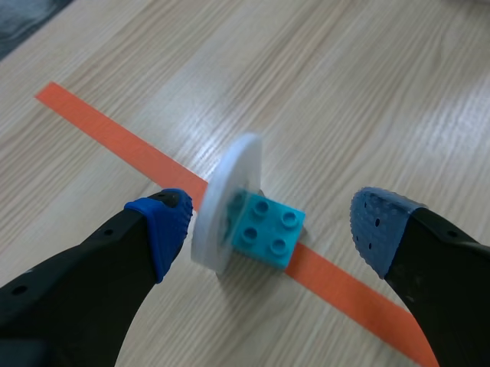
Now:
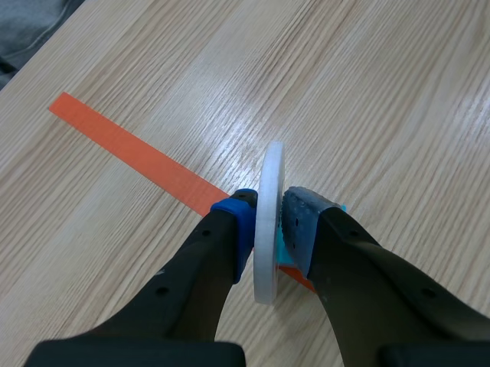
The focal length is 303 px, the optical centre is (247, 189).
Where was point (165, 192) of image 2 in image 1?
[152, 182]
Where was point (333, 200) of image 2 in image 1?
[309, 195]
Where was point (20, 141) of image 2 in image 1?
[2, 126]
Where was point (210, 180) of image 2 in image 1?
[197, 173]
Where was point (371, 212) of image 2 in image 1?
[344, 206]
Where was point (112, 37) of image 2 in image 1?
[105, 34]
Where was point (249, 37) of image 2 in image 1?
[238, 46]
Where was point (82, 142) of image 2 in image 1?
[69, 131]
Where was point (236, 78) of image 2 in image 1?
[225, 81]
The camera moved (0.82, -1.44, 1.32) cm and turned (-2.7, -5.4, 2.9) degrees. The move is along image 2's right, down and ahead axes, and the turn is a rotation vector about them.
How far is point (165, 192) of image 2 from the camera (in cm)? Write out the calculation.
Match in image 1: (152, 182)
Lens distortion: small
Without the rotation = (152, 182) rotated by (2.7, 5.4, -2.9) degrees = (182, 172)
Parallax in y = 172 - 192 = -20 px
Pixels from centre = 172 - 189 = -17 px
Depth = (focal length * move down - pixels from centre * move ahead) / parallax = (303 * (-1.44) - (-17) * 1.32) / (-20) = (-436.32 - (-22.44)) / (-20) = -413.88 / (-20) = 20.7 cm
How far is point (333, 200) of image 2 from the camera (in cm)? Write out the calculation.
Match in image 1: (309, 195)
Lens distortion: small
Without the rotation = (309, 195) rotated by (2.7, 5.4, -2.9) degrees = (339, 177)
Parallax in y = 177 - 200 = -23 px
Pixels from centre = 177 - 189 = -12 px
Depth = (focal length * move down - pixels from centre * move ahead) / parallax = (303 * (-1.44) - (-12) * 1.32) / (-23) = (-436.32 - (-15.84)) / (-23) = -420.48 / (-23) = 18.3 cm
